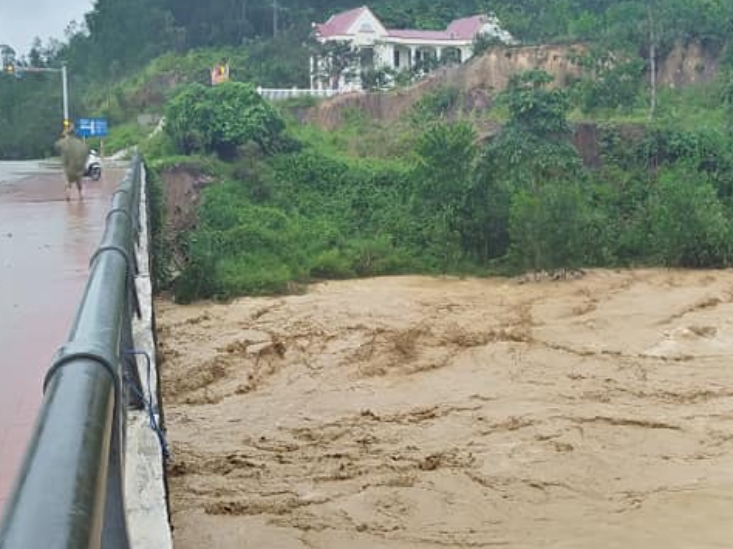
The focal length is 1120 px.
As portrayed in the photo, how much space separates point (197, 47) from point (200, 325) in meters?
51.8

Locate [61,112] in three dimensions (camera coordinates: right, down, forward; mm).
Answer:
(-15900, -8498, 59965)

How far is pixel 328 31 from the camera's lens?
57.1 metres

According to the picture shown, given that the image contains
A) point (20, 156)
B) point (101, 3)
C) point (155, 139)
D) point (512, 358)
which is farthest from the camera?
point (101, 3)

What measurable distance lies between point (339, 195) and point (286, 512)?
775 inches

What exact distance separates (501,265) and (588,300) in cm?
362

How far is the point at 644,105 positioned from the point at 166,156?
15.5 metres

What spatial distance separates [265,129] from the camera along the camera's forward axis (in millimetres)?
30783

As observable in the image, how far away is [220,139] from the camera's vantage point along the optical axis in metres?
30.2

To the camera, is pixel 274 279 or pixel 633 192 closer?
pixel 274 279

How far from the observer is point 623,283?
20663mm

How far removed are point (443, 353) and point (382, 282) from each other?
23.0 ft

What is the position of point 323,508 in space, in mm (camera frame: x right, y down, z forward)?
(-334, 1862, 9020)

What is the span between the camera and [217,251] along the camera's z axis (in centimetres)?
2067

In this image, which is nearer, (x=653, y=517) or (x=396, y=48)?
(x=653, y=517)

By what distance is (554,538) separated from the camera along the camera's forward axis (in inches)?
322

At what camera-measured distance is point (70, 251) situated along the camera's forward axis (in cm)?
1006

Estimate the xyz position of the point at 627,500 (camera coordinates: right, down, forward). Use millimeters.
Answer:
(2113, 1831, 8992)

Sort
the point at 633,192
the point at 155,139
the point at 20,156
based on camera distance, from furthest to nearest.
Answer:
the point at 20,156 > the point at 155,139 > the point at 633,192

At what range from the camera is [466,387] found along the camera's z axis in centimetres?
1331

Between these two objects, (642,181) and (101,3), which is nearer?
(642,181)

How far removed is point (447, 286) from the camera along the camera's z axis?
2132cm

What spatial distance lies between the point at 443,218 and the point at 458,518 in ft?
49.3
